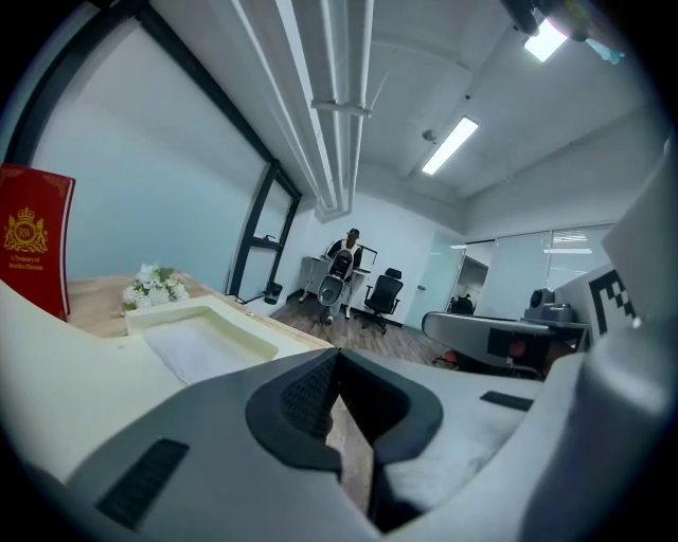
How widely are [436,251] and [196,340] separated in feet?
12.202

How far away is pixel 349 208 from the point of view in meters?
2.962

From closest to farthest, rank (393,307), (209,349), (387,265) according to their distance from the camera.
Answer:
(209,349), (393,307), (387,265)

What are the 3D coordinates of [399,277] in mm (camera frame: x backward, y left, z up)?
(-3004, -1227, -130)

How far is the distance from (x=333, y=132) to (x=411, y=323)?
3.432 m

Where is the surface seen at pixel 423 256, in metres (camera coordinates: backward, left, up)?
(-3.072, -1.780, 0.300)

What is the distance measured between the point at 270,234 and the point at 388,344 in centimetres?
231.9

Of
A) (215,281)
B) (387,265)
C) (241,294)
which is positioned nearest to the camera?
(215,281)

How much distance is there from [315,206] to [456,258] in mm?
3067

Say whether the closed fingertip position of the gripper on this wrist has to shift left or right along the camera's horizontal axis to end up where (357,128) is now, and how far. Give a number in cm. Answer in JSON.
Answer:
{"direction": "right", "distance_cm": 14.8}

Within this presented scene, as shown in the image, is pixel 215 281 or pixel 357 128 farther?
pixel 215 281

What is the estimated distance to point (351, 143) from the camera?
116.9 cm

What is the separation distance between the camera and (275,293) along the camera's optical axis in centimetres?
216.9

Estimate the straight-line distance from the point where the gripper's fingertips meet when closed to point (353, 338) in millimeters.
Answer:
2231

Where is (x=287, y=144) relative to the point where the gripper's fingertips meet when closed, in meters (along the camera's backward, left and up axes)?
(-0.987, 0.415, 1.107)

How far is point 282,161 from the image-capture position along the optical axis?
141.3cm

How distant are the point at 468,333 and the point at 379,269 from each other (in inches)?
123.63

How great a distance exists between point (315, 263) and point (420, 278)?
214.5cm

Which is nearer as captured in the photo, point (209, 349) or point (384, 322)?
point (209, 349)

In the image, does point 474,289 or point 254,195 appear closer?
point 254,195

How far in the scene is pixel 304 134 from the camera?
1.205m

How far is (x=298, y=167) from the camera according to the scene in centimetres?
147.5

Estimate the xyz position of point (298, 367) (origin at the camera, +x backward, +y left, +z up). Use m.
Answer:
(-0.073, 0.020, -0.049)

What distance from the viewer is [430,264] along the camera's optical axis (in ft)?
10.045

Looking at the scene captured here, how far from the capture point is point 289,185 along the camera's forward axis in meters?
1.867

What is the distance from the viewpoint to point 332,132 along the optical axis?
1.082 meters

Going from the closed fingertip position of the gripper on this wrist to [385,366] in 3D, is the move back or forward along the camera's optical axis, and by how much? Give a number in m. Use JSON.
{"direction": "back", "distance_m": 0.034}
